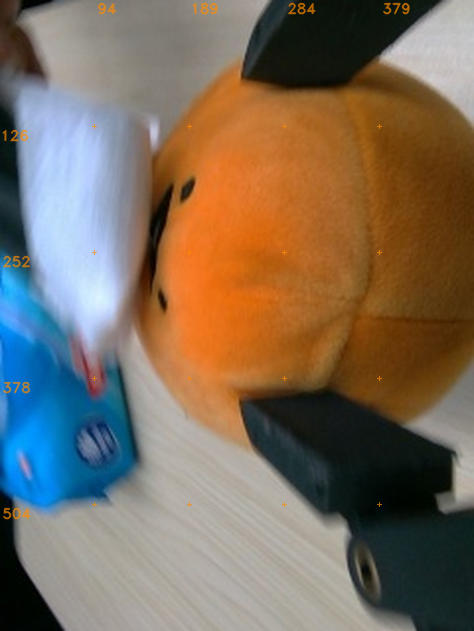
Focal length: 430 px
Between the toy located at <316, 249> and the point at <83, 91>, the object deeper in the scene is the point at <83, 91>.
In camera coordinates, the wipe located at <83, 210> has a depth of 9 cm.
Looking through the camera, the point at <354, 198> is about 7 cm away.
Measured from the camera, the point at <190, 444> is 28 cm away.
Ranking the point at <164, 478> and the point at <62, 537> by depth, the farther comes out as the point at <62, 537>.
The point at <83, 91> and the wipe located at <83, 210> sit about 26 cm from each other.
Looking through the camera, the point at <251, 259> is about 8 cm away.
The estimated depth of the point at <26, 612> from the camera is 120 cm.
